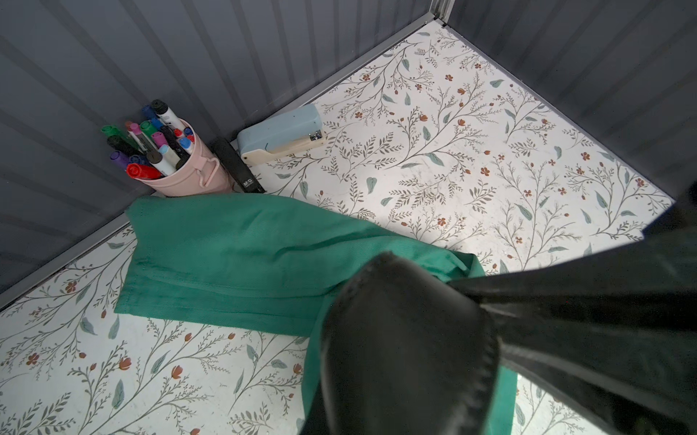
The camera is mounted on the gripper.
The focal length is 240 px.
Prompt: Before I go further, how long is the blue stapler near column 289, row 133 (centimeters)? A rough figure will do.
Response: I'd say 14 centimeters.

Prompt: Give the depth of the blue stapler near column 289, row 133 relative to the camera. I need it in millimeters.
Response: About 405 millimeters.

